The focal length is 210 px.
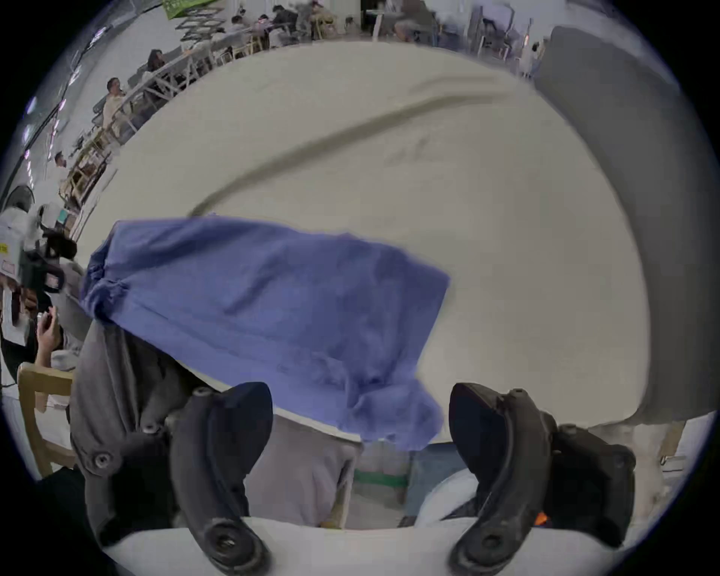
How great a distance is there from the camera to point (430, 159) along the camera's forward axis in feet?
0.768

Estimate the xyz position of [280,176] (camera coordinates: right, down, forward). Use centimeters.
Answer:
(-9.8, -13.8, 22.7)

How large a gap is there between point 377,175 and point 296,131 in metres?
0.165

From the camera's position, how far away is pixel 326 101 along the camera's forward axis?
29.3 centimetres

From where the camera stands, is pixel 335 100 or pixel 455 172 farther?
pixel 335 100

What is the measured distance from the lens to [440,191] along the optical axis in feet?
0.713

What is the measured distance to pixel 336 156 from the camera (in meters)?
0.234

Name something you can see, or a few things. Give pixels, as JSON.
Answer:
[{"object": "shirt", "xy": [265, 296]}]

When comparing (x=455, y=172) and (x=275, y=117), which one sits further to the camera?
(x=275, y=117)

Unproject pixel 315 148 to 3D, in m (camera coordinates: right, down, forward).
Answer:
(-0.058, -0.185, 0.240)

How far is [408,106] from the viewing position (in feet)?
0.924

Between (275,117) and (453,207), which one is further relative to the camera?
(275,117)

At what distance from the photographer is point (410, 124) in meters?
0.261

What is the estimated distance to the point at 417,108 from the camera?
28.0 cm

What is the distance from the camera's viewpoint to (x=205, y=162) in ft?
0.852

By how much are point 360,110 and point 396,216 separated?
0.236 meters

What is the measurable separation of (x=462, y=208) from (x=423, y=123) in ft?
0.594

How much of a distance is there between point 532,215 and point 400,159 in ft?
0.626
